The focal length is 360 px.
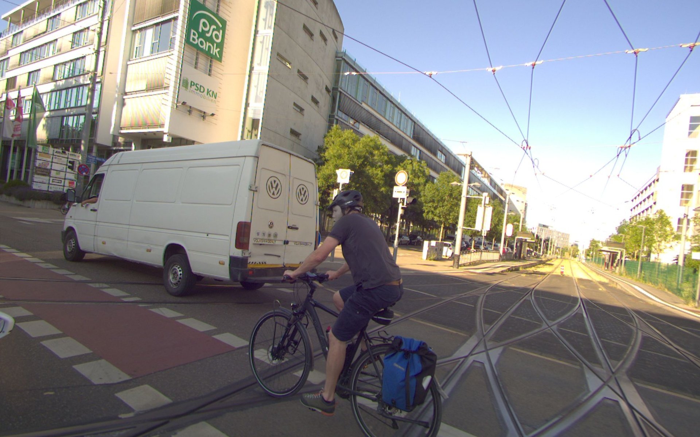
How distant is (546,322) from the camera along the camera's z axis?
822cm

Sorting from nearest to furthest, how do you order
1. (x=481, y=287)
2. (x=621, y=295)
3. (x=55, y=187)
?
(x=481, y=287)
(x=621, y=295)
(x=55, y=187)

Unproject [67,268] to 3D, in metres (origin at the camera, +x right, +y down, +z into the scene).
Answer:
(-5.81, 0.79, 7.35)

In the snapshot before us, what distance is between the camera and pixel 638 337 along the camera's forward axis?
7.97 metres

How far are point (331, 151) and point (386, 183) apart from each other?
9.34m

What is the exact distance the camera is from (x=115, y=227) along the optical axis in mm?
7093

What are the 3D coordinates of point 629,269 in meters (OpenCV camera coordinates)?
(27.80, 3.94, 35.92)

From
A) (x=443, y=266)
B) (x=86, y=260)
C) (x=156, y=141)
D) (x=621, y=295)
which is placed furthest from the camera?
(x=156, y=141)

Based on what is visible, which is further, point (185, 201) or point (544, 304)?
point (544, 304)

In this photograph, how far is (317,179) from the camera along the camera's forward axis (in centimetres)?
629

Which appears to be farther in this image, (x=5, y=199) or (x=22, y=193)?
(x=5, y=199)

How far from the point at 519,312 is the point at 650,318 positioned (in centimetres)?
549

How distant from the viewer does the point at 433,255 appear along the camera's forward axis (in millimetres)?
27818

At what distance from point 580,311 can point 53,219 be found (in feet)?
80.8

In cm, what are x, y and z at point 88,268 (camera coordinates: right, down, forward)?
(-565, 82, 771)

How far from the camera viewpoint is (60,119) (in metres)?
41.9

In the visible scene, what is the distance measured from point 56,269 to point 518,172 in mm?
19916

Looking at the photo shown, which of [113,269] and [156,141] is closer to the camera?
[113,269]

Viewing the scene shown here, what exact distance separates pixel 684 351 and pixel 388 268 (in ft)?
26.6

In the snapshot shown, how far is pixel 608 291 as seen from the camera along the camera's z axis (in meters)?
20.1

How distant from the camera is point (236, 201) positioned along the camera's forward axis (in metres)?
5.35

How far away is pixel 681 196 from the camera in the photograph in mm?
52872

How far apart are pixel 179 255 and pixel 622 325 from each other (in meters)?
10.4
